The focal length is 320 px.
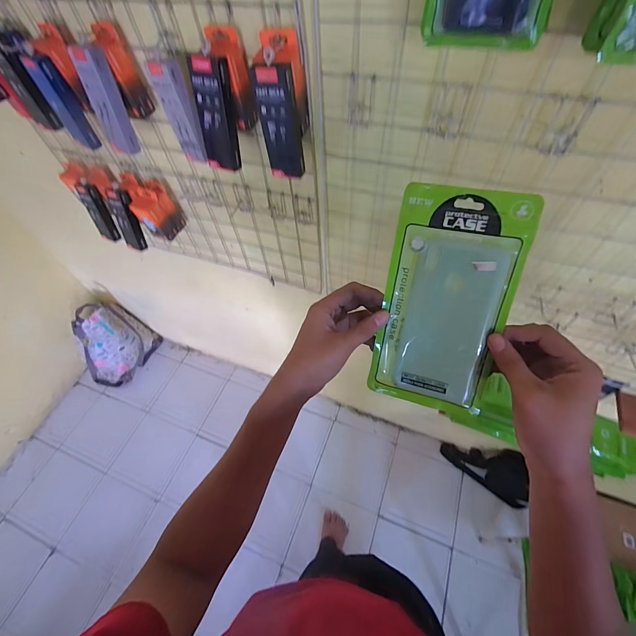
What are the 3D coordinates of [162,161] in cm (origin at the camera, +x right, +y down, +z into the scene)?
(-34.5, -34.9, 71.0)

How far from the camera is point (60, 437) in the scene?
145.4 centimetres

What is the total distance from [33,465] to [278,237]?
1.53 meters

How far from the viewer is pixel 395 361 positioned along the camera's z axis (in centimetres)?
32.9

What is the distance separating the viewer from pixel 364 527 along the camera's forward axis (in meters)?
1.28

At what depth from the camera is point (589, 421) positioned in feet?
0.85

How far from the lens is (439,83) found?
1.348 ft

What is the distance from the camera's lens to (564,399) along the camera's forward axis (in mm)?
257

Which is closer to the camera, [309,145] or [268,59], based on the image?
[268,59]

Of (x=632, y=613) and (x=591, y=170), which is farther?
(x=632, y=613)

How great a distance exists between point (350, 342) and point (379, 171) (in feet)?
1.20

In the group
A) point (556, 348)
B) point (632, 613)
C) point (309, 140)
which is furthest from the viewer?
point (632, 613)

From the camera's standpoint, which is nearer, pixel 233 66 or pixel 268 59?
pixel 268 59

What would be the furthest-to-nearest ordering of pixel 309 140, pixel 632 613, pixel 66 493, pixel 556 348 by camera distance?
pixel 66 493
pixel 632 613
pixel 309 140
pixel 556 348

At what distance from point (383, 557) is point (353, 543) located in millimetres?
123

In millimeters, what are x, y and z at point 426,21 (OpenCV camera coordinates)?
(115, -316, 340)

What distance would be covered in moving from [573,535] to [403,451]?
1242mm

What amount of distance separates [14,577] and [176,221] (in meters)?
1.49

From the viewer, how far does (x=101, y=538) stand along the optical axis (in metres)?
1.37

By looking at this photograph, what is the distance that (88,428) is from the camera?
1.49 meters

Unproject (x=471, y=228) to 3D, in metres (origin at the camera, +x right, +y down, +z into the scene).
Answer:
(0.136, -0.080, 0.283)

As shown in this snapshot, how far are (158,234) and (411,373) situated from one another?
724 mm

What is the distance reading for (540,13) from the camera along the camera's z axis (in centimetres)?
30.0
